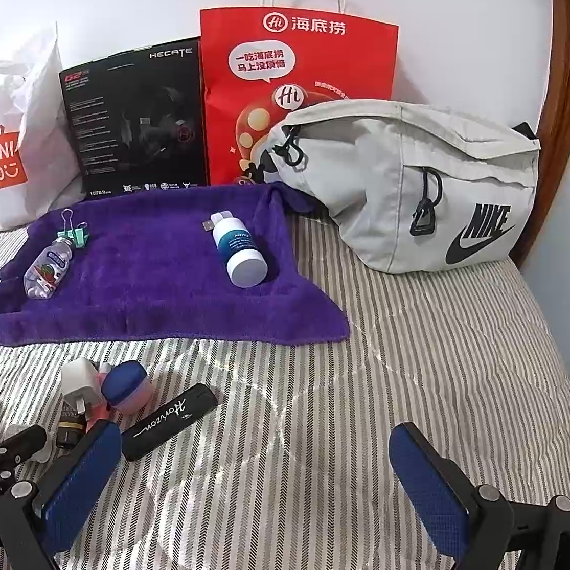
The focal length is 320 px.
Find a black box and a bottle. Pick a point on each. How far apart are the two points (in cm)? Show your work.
Black box: at (134, 108), depth ≈ 31.2 cm
Bottle: at (239, 253), depth ≈ 27.4 cm
Offset in the image plane ≈ 26.6 cm
Depth offset = 31.2 - 27.4 = 3.8 cm
Straight-line distance = √(offset in the image plane² + depth offset²) = √(26.6² + 3.8²) = 26.9 cm
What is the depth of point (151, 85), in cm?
28.8
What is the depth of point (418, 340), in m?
0.260
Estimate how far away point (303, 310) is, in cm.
24.5
